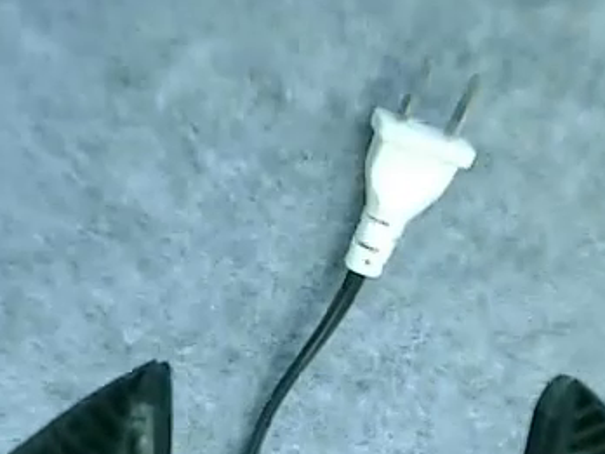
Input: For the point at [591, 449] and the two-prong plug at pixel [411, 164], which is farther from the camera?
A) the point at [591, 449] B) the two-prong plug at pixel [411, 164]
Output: B) the two-prong plug at pixel [411, 164]
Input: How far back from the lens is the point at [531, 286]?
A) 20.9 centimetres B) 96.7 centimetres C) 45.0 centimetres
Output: A) 20.9 centimetres
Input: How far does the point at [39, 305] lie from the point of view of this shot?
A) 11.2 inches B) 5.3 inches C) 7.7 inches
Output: C) 7.7 inches
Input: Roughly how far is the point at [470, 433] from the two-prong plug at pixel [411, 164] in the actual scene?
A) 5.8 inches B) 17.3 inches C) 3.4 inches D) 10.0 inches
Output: C) 3.4 inches
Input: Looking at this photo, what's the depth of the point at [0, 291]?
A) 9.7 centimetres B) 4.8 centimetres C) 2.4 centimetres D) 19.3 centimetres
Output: D) 19.3 centimetres
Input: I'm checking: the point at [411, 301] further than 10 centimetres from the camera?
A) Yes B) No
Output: A) Yes
